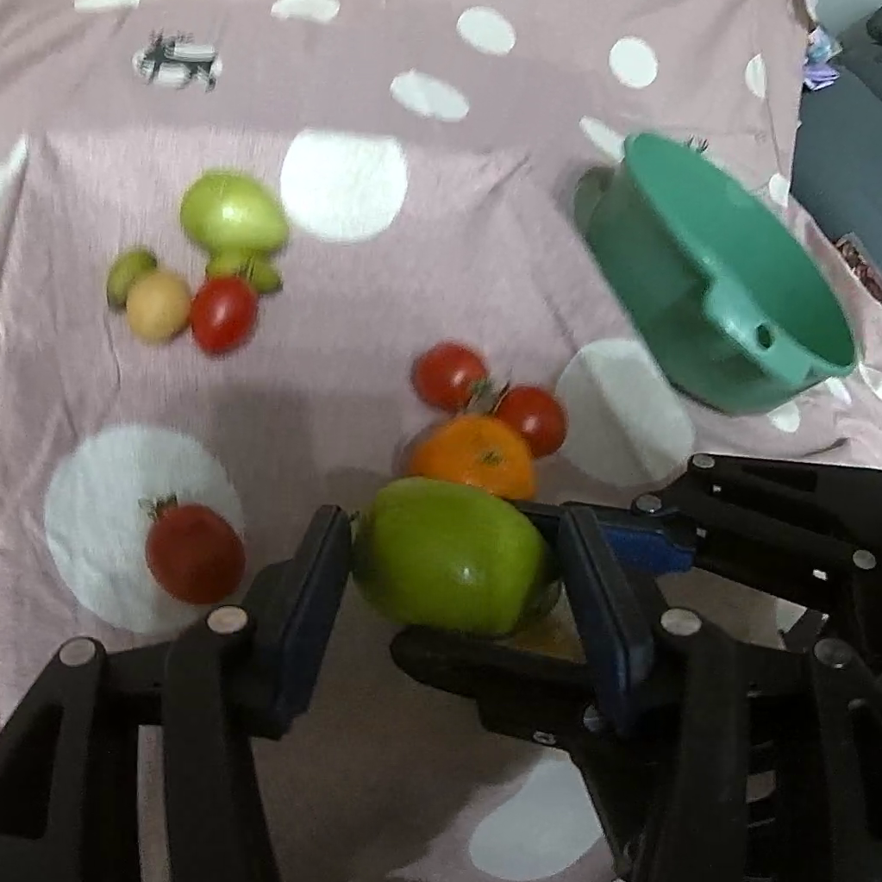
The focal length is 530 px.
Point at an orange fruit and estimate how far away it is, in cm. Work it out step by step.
Location: (481, 451)
Endpoints: (423, 439), (532, 465)
Size in pixels = √((532 - 423)² + (465 - 439)²) = 112 px
Physical size ≈ 3.8 cm
Distance from the camera = focal length · physical size / size in pixels = 530 · 3.8 / 112 = 18.0 cm
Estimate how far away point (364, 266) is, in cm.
24.4
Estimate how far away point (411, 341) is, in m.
0.230
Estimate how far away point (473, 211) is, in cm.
28.1
